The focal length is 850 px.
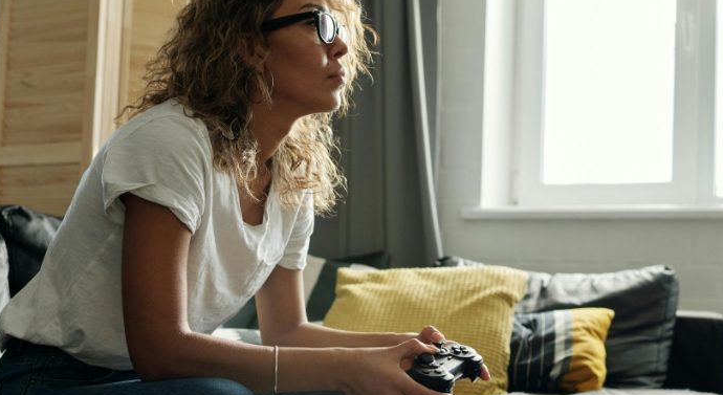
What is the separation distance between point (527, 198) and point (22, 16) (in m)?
1.90

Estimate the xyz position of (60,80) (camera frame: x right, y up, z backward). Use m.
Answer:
(-1.02, 0.40, -2.88)

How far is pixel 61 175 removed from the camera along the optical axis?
286cm

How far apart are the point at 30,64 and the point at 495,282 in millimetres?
1815

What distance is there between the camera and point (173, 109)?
1.23 m

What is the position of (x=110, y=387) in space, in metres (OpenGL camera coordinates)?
(-0.32, -0.24, -1.09)

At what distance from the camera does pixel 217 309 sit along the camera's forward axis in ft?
4.28

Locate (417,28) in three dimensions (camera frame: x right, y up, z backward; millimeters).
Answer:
(196, 589, -2965)

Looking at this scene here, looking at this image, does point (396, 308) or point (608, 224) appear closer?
point (396, 308)

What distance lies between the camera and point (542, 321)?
2.19m

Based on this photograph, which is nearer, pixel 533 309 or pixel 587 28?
pixel 533 309

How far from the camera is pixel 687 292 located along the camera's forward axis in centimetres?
258

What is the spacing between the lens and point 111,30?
2.84 metres

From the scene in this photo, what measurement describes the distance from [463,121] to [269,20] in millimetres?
1723

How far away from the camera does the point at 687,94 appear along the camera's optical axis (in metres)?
2.80

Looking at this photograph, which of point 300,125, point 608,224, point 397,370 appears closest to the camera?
point 397,370

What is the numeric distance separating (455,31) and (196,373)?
2203 millimetres

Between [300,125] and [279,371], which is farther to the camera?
[300,125]

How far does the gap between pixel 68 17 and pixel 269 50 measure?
5.77 feet

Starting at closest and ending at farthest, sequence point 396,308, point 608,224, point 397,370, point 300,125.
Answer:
point 397,370 → point 300,125 → point 396,308 → point 608,224

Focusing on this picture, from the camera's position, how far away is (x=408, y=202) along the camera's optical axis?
295cm

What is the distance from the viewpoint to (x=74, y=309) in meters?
1.17

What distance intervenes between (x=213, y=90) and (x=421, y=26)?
182 cm
